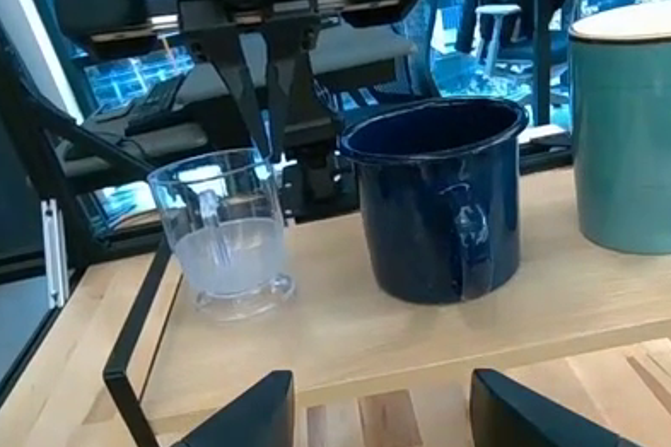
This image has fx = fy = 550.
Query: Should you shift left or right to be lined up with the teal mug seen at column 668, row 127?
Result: Right
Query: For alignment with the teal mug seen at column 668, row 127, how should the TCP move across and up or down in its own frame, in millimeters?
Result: Right: 152 mm, then up: 40 mm
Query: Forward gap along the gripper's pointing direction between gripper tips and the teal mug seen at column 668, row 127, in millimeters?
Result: Around 186 mm
